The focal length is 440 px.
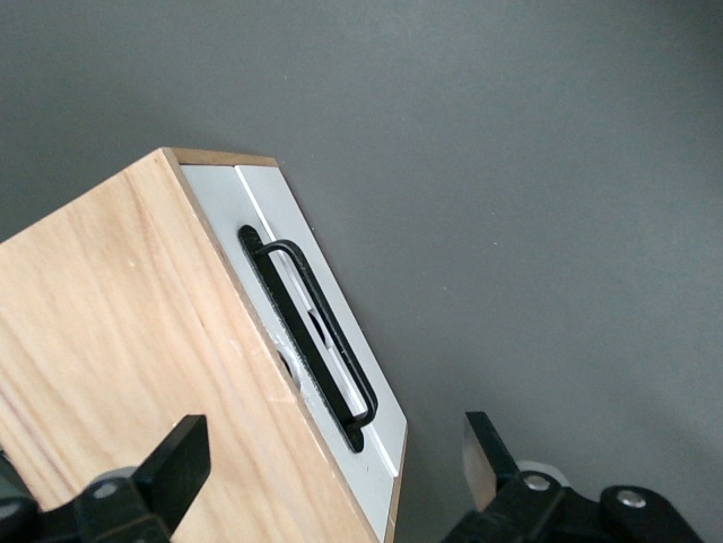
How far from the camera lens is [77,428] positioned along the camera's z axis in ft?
1.126

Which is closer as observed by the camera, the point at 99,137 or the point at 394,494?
the point at 394,494

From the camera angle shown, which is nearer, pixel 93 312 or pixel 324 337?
pixel 93 312

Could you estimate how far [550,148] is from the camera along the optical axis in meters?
0.439

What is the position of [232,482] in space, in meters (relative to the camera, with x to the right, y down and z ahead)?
(-0.101, 0.156, 0.330)

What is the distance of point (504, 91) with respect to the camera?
0.435 metres

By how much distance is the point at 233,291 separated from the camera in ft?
0.965

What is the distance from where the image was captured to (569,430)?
1.639 feet

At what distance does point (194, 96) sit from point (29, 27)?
8.35 inches

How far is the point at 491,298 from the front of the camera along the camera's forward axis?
18.94 inches

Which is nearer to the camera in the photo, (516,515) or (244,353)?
(516,515)

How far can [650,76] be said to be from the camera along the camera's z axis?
41.2 cm

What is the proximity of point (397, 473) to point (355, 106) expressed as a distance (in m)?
0.376

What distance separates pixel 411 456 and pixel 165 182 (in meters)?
0.426

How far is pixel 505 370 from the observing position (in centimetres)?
49.6

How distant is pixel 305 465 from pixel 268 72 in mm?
392

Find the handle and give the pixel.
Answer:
[316,328]

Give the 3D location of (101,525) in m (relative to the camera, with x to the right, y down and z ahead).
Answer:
(-0.055, 0.052, 0.090)
